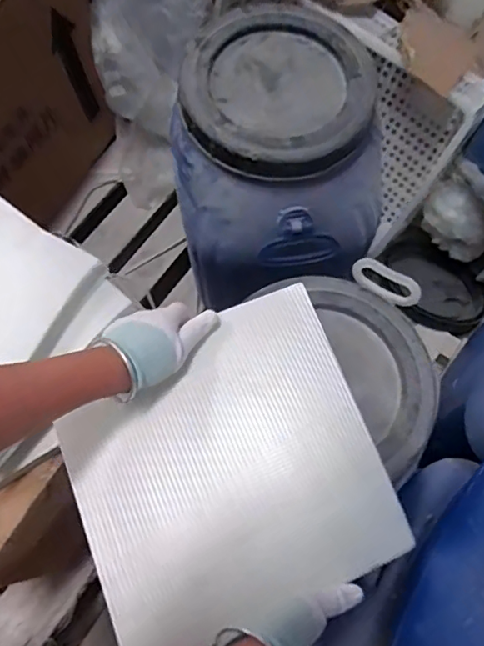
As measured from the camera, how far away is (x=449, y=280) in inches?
50.70

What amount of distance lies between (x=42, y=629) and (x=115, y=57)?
1091 mm

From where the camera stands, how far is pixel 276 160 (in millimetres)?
744

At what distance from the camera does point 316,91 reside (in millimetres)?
792

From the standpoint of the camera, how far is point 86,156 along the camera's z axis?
1.282 m

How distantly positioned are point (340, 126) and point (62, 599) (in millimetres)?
936

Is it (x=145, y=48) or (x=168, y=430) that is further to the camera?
(x=145, y=48)

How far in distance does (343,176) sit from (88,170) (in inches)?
28.60

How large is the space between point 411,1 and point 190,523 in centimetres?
102.9

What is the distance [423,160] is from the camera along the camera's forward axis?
1.189 m

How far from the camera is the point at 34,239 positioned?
791 mm

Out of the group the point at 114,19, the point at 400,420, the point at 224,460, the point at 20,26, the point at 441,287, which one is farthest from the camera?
the point at 441,287

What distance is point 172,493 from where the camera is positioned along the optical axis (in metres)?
0.549

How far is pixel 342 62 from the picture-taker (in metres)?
0.797

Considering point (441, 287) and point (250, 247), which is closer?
point (250, 247)

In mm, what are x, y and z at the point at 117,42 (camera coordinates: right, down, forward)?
(-241, -543, 1101)

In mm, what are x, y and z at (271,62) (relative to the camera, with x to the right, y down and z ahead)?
(42, -369, 802)

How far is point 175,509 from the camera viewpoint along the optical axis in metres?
0.544

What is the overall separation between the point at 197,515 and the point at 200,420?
0.308ft

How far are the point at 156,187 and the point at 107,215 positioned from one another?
12.9cm

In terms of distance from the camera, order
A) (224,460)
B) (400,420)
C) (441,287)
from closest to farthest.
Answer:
(224,460), (400,420), (441,287)

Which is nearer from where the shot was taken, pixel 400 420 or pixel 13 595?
pixel 400 420

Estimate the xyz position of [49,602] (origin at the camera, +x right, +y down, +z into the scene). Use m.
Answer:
(-0.353, 0.513, 1.005)
